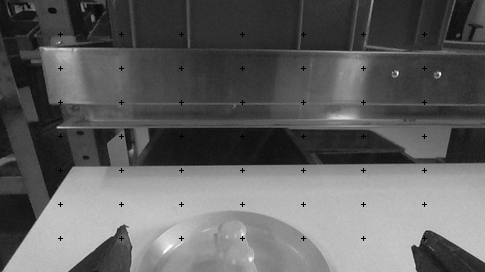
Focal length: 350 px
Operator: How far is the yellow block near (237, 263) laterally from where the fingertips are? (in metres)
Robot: 0.01 to the left
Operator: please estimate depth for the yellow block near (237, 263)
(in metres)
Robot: 0.28
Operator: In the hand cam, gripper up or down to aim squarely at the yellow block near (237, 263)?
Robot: down
